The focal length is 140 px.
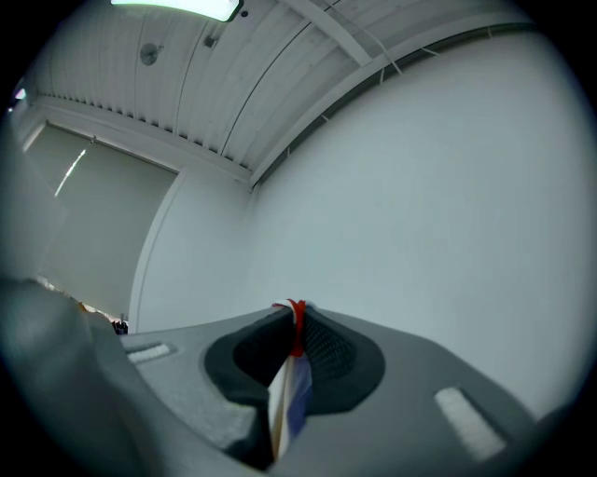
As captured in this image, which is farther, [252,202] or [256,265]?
[252,202]

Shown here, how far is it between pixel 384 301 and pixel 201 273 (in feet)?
5.472

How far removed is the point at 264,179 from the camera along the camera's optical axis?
1.947m

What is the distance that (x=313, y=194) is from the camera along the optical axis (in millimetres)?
858

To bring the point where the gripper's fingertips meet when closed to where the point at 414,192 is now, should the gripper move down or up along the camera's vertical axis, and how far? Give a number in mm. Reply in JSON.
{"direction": "up", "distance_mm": 209}

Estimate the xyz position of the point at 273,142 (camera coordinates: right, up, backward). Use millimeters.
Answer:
(-321, 1170, -1507)

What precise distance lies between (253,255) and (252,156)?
1.392 metres

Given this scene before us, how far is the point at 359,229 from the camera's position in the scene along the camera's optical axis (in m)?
0.530

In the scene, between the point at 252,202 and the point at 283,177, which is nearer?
the point at 283,177

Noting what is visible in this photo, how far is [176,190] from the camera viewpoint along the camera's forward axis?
132.2cm

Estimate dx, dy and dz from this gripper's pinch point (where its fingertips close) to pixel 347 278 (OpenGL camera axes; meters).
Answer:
(0.184, -0.097, -0.396)

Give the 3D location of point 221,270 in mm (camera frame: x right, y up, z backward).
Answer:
(-916, -381, -1500)

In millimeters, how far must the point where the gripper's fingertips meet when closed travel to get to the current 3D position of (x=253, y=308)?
1066

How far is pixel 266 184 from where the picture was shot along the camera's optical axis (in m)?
1.799

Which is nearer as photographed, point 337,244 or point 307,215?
point 337,244

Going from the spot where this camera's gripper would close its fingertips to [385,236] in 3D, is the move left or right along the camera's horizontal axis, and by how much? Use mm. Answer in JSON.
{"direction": "right", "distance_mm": 298}

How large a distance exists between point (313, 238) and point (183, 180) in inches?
71.43

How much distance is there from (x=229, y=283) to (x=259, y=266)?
2.325ft

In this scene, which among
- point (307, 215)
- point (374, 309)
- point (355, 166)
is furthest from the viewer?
point (307, 215)

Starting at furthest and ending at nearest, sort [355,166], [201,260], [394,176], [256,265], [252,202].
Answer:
1. [252,202]
2. [201,260]
3. [256,265]
4. [355,166]
5. [394,176]

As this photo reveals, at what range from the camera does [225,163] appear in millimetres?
1737

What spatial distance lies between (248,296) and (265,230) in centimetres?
60.1

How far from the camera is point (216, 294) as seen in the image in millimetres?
1388

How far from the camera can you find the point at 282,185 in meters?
1.327

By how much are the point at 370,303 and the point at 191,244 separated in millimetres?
1725

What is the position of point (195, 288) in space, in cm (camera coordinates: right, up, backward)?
(-112.0, -53.9, -125.9)

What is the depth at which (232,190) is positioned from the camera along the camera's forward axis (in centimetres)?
181.7
